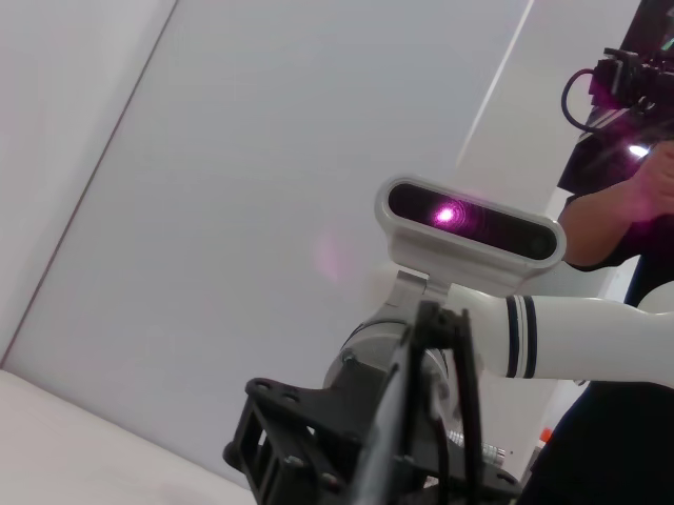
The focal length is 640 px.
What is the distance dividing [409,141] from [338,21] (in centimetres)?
16.3

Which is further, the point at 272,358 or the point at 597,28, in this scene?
the point at 597,28

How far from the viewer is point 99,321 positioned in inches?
29.52

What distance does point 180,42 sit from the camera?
0.760 m

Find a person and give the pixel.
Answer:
[621,221]

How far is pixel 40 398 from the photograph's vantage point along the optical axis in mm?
720

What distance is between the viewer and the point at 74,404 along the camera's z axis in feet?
2.445

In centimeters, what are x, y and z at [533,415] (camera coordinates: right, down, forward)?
(53.9, 42.4, 171.3)

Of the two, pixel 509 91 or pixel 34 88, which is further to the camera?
pixel 509 91

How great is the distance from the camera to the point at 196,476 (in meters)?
0.707

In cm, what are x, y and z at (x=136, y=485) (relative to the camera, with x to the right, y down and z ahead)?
(-18.4, 21.9, 61.6)

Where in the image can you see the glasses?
[463,368]

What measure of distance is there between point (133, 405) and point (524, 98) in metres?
1.619

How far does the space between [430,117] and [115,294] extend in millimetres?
418

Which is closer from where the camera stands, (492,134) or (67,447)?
(67,447)

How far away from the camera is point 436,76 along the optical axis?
741mm

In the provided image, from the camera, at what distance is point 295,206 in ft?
2.432

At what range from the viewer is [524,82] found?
1977mm

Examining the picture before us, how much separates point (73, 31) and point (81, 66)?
42 millimetres
